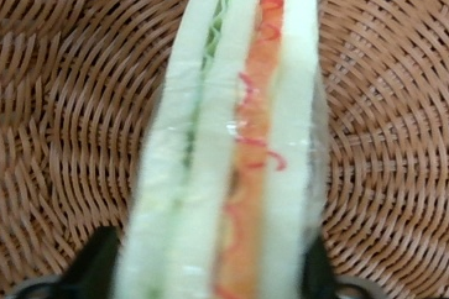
The approach-axis offset between the TCP and the woven basket at (439, 40) is 5.6 centimeters.
The alignment correction needed for the woven basket at (439, 40) in the end effector's frame is 9.7 centimeters right and 6.7 centimeters up.
Centering the tool tip on the sandwich at (236, 163) calls for a sideways translation of 0.9 centimeters right.
